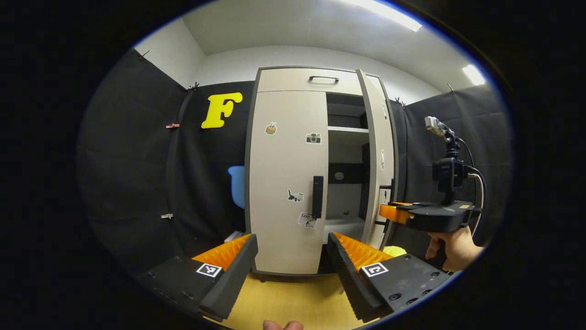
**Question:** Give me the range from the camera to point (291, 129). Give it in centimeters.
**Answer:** Relative to the camera, point (291, 129) sits at a depth of 46.2 cm.

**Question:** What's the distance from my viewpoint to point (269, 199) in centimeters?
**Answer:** The image puts point (269, 199) at a depth of 45.9 cm.

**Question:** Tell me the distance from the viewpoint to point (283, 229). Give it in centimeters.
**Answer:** Along the camera's viewing axis, point (283, 229) is 45.8 cm out.

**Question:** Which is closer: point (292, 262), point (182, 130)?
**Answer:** Between point (292, 262) and point (182, 130), the lens is nearest to point (292, 262).

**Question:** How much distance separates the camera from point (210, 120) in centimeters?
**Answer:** The depth at point (210, 120) is 85.0 cm.

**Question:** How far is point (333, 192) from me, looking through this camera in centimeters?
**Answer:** Point (333, 192) has a depth from the camera of 75.0 cm.

